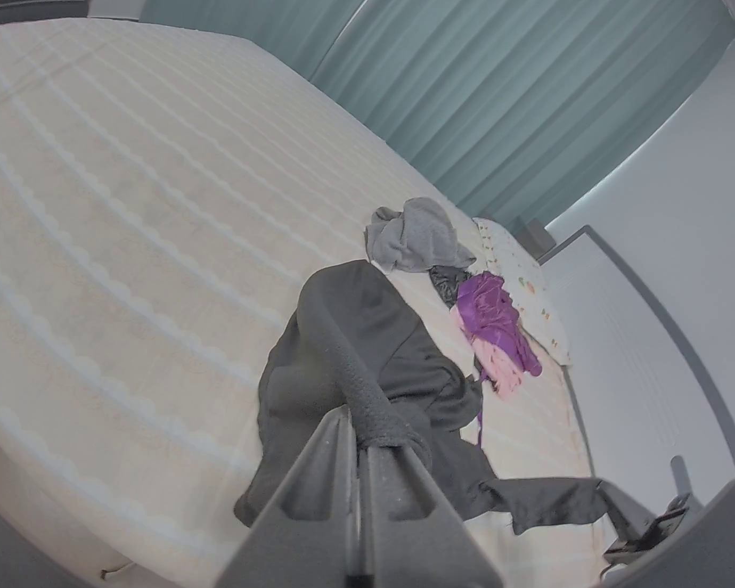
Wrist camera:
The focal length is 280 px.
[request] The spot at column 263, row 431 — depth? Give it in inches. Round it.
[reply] Its depth is about 9 in.
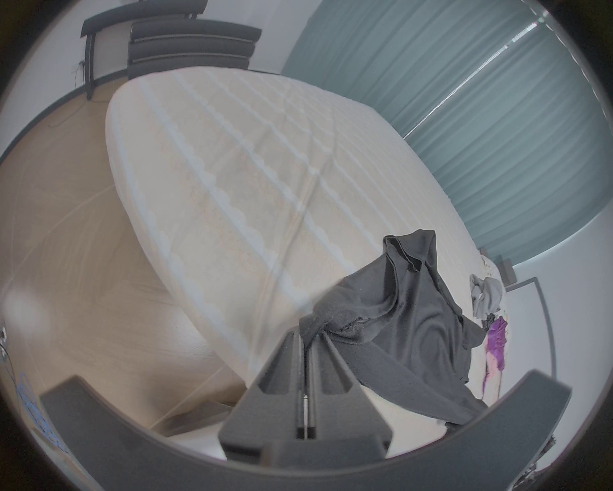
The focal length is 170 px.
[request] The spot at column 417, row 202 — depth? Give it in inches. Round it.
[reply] Its depth is about 18 in.
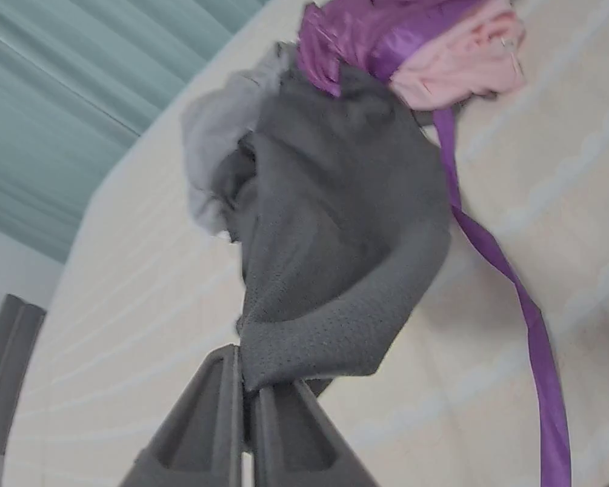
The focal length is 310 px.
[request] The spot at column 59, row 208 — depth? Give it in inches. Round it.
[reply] Its depth is about 72 in.
